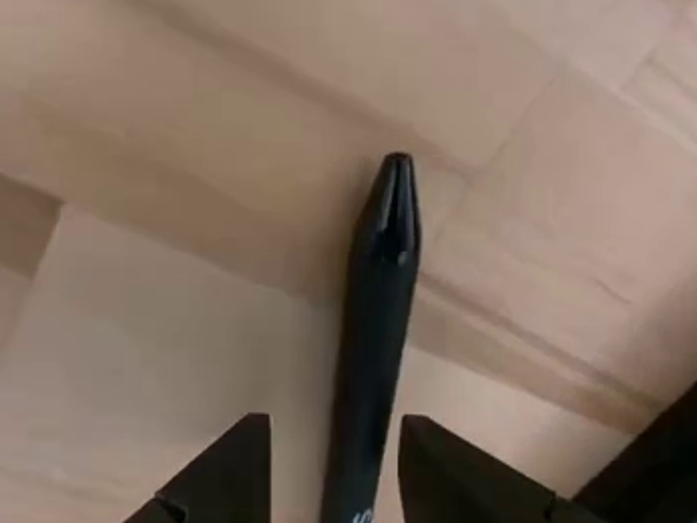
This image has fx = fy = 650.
Input: Compute the displacement from the fingertips to the black pen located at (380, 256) in the end-effector frame. Use a full sentence.
Output: I can touch the black pen with my fingertips by moving 0.2 inches right, 1.3 inches up and 0.3 inches back.
